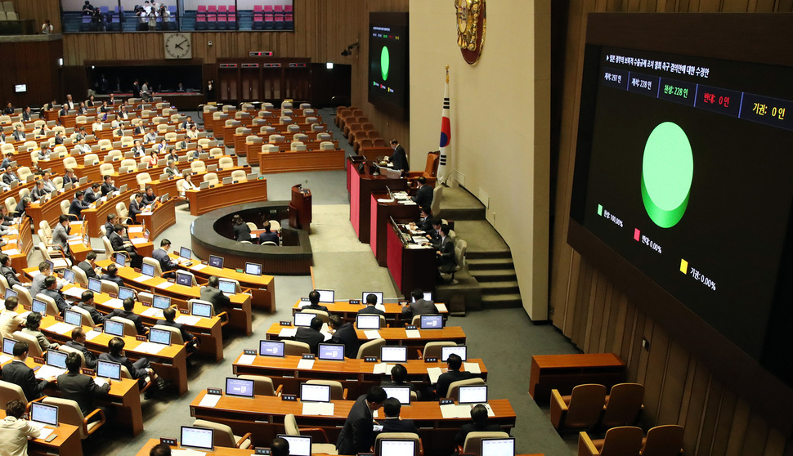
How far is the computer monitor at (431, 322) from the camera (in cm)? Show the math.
Edges: (420, 322), (443, 321)
True size ≈ 31.3 cm
Size in pixels = √((443 − 420)² + (322 − 321)²) = 23 px
Focal length ≈ 710 px
Distance from the camera = focal length × true size / size in pixels = 710 × 31.3 / 23 = 966.2 cm
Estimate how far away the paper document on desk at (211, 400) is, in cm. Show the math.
Edges: (198, 405), (221, 396)
True size ≈ 25.6 cm
Size in pixels = √((221 − 198)² + (405 − 396)²) = 25 px
Distance from the camera = focal length × true size / size in pixels = 710 × 25.6 / 25 = 727.0 cm
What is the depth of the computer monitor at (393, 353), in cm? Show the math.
Edges: (380, 353), (407, 353)
True size ≈ 31.6 cm
Size in pixels = 407 − 380 = 27 px
Distance from the camera = focal length × true size / size in pixels = 710 × 31.6 / 27 = 831.0 cm
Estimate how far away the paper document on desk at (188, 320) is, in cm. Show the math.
Edges: (175, 321), (202, 318)
True size ≈ 37.9 cm
Size in pixels = √((202 − 175)² + (321 − 318)²) = 27 px
Distance from the camera = focal length × true size / size in pixels = 710 × 37.9 / 27 = 996.6 cm
